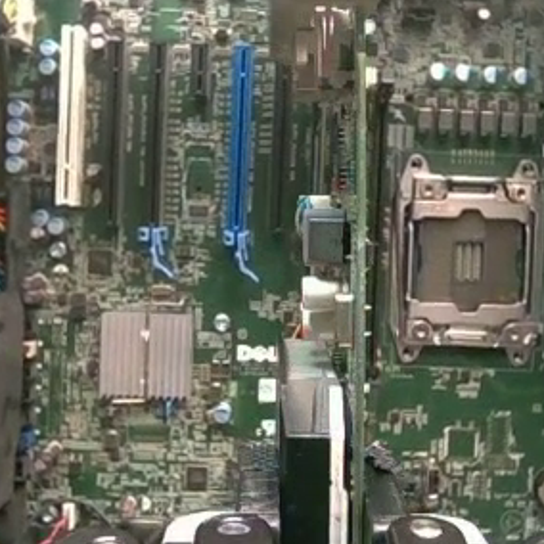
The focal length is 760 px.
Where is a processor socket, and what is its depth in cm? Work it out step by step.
Position in the image: (470, 230)
Opposite edges: (465, 347), (471, 177)
Apparent span = sqrt((471 - 465)^2 + (347 - 177)^2) = 170 px
Real span ≈ 8.4 cm
Depth = focal length * real span / apparent span = 760 * 8.4 / 170 = 37.6 cm
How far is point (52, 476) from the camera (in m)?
0.375
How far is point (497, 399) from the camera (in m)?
0.379
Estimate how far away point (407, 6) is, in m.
0.371
